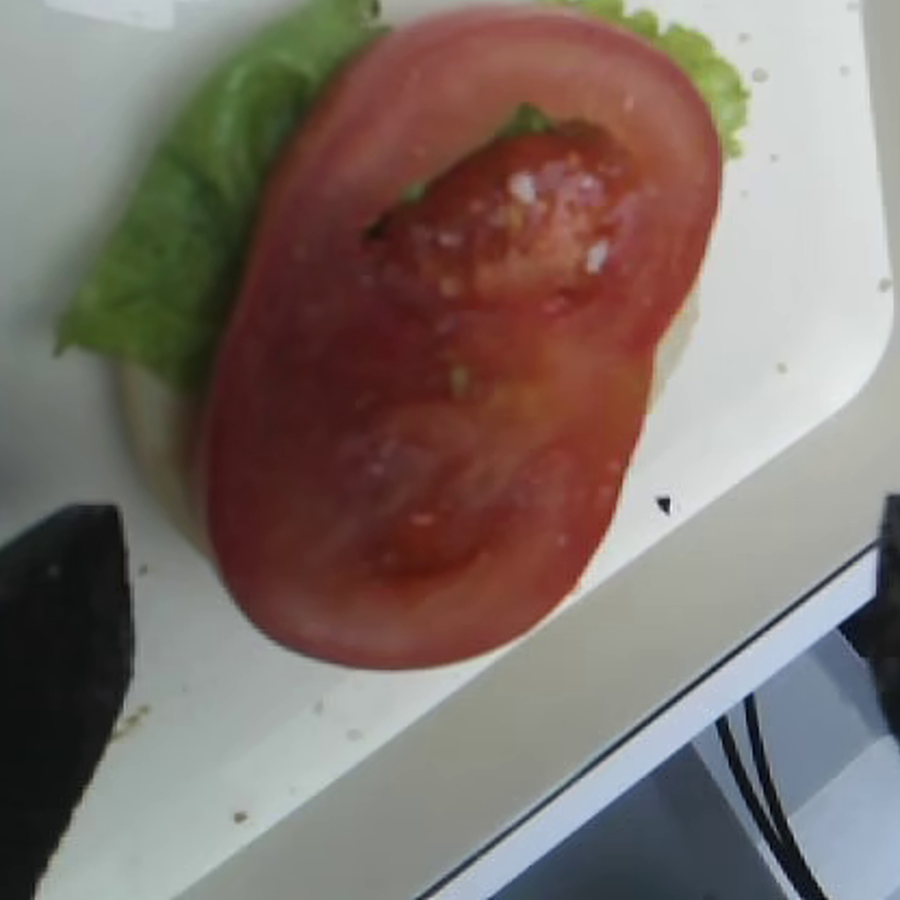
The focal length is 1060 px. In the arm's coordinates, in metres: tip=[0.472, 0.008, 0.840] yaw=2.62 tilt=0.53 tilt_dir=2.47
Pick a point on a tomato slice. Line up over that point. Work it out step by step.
Tomato slice: pixel (430, 402)
Spot straight below the gripper: (414, 477)
Offset right in the picture ≈ 0.003 m
Offset up in the picture ≈ 0.010 m
Picture right, in the arm's axes = (cos(yaw), sin(yaw)) = (cos(2.62), sin(2.62)) = (-0.867, 0.498)
Picture up, in the arm's axes = (-sin(yaw), cos(yaw)) = (-0.498, -0.867)
Move = offset right * picture right + offset up * picture up = 0.003 * (-0.867, 0.498) + 0.010 * (-0.498, -0.867) = (-0.008, -0.007) m
Goal = tip + move = (0.472, 0.008) + (-0.008, -0.007) = (0.464, 0.001) m
Distance to move = sqrt((-0.008)^2 + (-0.007)^2) = 0.011 m
Lined up before moving (within 0.02 m)? 0.011 < 0.02, so yes
